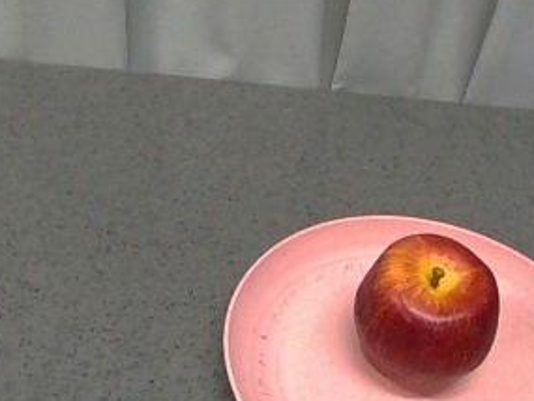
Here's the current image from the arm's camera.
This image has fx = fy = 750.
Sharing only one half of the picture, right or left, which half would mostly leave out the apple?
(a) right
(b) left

b

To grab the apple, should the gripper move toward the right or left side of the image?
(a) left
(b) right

b

